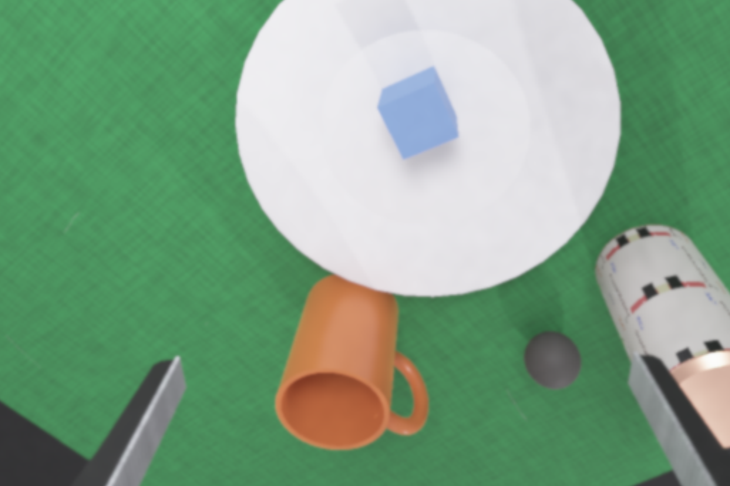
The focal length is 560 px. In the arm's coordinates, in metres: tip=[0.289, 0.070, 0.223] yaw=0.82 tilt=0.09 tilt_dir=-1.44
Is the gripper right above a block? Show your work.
Block: at (419, 112)
Where the gripper would land: (425, 38)
Offset right in the picture ≈ -0.003 m
Offset up in the picture ≈ -0.033 m
Picture right, in the arm's axes = (cos(yaw), sin(yaw)) = (cos(0.82), sin(0.82)) = (0.682, 0.731)
Picture up, in the arm's axes = (-sin(yaw), cos(yaw)) = (-0.731, 0.682)
Move = offset right × picture right + offset up × picture up = -0.003 × (0.682, 0.731) + (-0.033) × (-0.731, 0.682) = (0.022, -0.025) m
New position = tip + move = (0.289, 0.070) + (0.022, -0.025) = (0.311, 0.045) m
Distance to move = √(0.022² + (-0.025)²) = 0.033 m
Lined up (within 0.02 m)? 0.033 ≥ 0.02, so no
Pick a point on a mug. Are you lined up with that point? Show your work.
Mug: at (352, 347)
Where the gripper would land: (425, 38)
Offset right in the picture ≈ -0.042 m
Offset up in the picture ≈ -0.172 m
Picture right, in the arm's axes = (cos(yaw), sin(yaw)) = (cos(0.82), sin(0.82)) = (0.682, 0.731)
Picture up, in the arm's axes = (-sin(yaw), cos(yaw)) = (-0.731, 0.682)
Move = offset right × picture right + offset up × picture up = -0.042 × (0.682, 0.731) + (-0.172) × (-0.731, 0.682) = (0.097, -0.148) m
New position = tip + move = (0.289, 0.070) + (0.097, -0.148) = (0.386, -0.078) m
Distance to move = √(0.097² + (-0.148)²) = 0.177 m
Lined up (within 0.02 m)? 0.177 ≥ 0.02, so no
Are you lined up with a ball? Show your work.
Ball: at (552, 360)
Where the gripper would land: (425, 38)
Offset right in the picture ≈ 0.089 m
Offset up in the picture ≈ -0.214 m
Picture right, in the arm's axes = (cos(yaw), sin(yaw)) = (cos(0.82), sin(0.82)) = (0.682, 0.731)
Picture up, in the arm's axes = (-sin(yaw), cos(yaw)) = (-0.731, 0.682)
Move = offset right × picture right + offset up × picture up = 0.089 × (0.682, 0.731) + (-0.214) × (-0.731, 0.682) = (0.217, -0.081) m
New position = tip + move = (0.289, 0.070) + (0.217, -0.081) = (0.506, -0.011) m
Distance to move = √(0.217² + (-0.081)²) = 0.232 m
Lined up (within 0.02 m)? 0.232 ≥ 0.02, so no
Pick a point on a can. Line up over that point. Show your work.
Can: at (693, 331)
Where the gripper would land: (425, 38)
Offset right in the picture ≈ 0.136 m
Offset up in the picture ≈ -0.126 m
Picture right, in the arm's axes = (cos(yaw), sin(yaw)) = (cos(0.82), sin(0.82)) = (0.682, 0.731)
Picture up, in the arm's axes = (-sin(yaw), cos(yaw)) = (-0.731, 0.682)
Move = offset right × picture right + offset up × picture up = 0.136 × (0.682, 0.731) + (-0.126) × (-0.731, 0.682) = (0.185, 0.013) m
New position = tip + move = (0.289, 0.070) + (0.185, 0.013) = (0.474, 0.083) m
Distance to move = √(0.185² + 0.013²) = 0.185 m
Lined up to begin with (within 0.02 m)? 0.185 ≥ 0.02, so no
